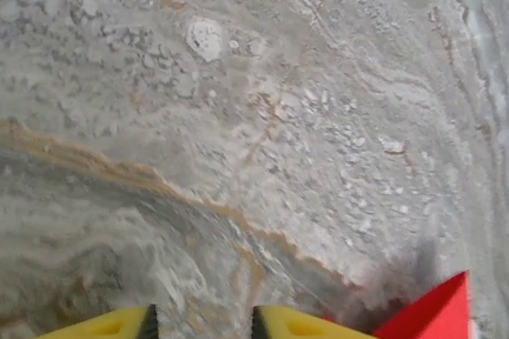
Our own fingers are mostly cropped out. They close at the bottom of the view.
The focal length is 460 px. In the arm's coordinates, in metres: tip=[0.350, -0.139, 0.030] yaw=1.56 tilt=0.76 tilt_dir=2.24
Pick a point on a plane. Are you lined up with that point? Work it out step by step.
Plane: pixel (434, 320)
Where the gripper would land if it went straight down: (160, 308)
Gap right in the picture ≈ 0.089 m
Gap up in the picture ≈ -0.016 m
Picture right, in the arm's axes = (cos(yaw), sin(yaw)) = (cos(1.56), sin(1.56)) = (0.011, 1.000)
Picture up, in the arm's axes = (-sin(yaw), cos(yaw)) = (-1.000, 0.011)
Move = gap right * picture right + gap up * picture up = 0.089 * (0.011, 1.000) + (-0.016) * (-1.000, 0.011) = (0.017, 0.089) m
New position = tip + move = (0.350, -0.139) + (0.017, 0.089) = (0.367, -0.050) m
Length of the move = sqrt(0.017^2 + 0.089^2) = 0.091 m
Lined up (within 0.02 m)? 0.091 >= 0.02, so no
